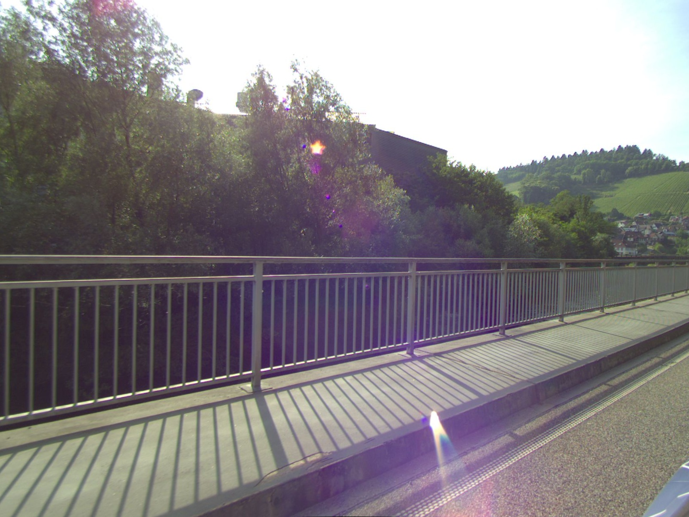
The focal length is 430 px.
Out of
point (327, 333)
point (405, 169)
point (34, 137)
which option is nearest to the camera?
point (34, 137)

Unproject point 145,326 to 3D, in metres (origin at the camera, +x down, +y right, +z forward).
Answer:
(3.64, -11.04, 24.05)

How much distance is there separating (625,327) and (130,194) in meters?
17.3

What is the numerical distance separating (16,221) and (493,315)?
1639 cm

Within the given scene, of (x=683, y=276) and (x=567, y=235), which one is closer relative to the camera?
(x=683, y=276)

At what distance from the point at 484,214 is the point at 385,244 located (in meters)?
20.9

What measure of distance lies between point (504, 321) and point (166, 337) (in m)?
19.7

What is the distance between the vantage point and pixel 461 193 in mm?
49644

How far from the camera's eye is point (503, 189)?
173 ft

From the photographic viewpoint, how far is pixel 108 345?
19458 mm

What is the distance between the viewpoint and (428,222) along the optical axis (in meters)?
38.7

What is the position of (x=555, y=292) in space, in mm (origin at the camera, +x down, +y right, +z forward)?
(626, 4038, 8091)

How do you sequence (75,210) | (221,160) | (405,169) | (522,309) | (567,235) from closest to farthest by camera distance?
(522,309), (75,210), (221,160), (405,169), (567,235)

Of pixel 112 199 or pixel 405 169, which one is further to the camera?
pixel 405 169

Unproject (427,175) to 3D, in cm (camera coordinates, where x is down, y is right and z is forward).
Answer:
(-846, 890, 4535)

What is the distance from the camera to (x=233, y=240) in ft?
72.3

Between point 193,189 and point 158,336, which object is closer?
point 193,189

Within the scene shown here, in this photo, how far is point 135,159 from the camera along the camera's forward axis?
1876 centimetres

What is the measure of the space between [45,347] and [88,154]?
24.1 feet

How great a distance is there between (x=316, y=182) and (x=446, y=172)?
963 inches

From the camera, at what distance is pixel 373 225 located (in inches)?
1188

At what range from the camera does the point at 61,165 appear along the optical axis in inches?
678

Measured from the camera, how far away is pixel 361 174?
25.4 m
